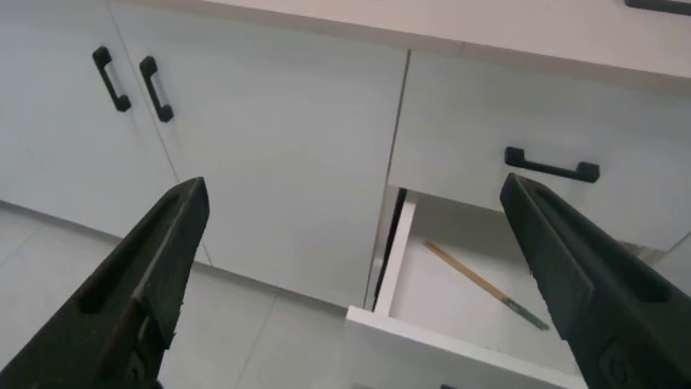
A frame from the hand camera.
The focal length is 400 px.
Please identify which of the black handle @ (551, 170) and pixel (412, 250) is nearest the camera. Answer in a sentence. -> Comparing the black handle @ (551, 170) and pixel (412, 250), the smaller distance from the camera belongs to the black handle @ (551, 170).
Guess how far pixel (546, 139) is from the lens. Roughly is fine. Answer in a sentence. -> From where the picture was taken, pixel (546, 139) is about 450 millimetres away.
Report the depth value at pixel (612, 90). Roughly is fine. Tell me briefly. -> The picture puts pixel (612, 90) at a depth of 389 millimetres.
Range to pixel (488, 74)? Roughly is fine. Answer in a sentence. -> From where the picture was taken, pixel (488, 74) is about 411 millimetres away.
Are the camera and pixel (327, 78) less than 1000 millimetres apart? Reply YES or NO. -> YES.
